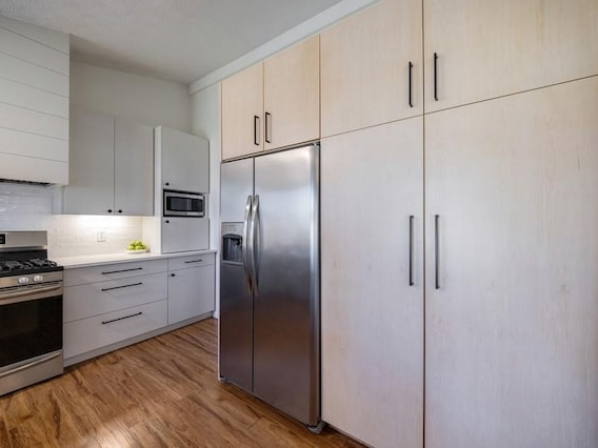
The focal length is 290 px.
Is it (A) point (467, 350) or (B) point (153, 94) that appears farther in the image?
(B) point (153, 94)

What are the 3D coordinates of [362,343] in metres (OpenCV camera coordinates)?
(0.35, 0.65, 1.58)

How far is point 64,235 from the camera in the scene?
3.13 m

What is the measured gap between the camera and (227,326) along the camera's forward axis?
2.25 metres

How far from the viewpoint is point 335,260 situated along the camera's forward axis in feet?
5.53

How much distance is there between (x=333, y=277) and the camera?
1.70 metres

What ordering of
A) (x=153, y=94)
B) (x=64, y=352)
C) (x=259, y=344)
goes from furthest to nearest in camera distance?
(x=153, y=94) → (x=64, y=352) → (x=259, y=344)

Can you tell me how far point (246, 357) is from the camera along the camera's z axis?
212 cm

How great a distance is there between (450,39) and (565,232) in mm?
920

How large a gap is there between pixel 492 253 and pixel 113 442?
2279 mm

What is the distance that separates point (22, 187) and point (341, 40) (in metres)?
3.19

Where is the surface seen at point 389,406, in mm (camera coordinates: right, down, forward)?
(468, 945, 1494)

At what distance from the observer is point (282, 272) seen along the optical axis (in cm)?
187

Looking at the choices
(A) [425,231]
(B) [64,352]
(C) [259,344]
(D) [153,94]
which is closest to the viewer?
(A) [425,231]

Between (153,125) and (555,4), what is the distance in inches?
158

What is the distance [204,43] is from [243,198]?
2021 millimetres

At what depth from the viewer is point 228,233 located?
220 centimetres

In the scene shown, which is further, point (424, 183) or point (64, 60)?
point (64, 60)

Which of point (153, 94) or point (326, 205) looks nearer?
point (326, 205)

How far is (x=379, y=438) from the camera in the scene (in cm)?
154

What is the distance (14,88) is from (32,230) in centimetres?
127

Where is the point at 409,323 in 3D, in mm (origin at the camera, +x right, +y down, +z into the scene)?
(541, 488, 1414)

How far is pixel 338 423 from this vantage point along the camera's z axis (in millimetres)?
1708
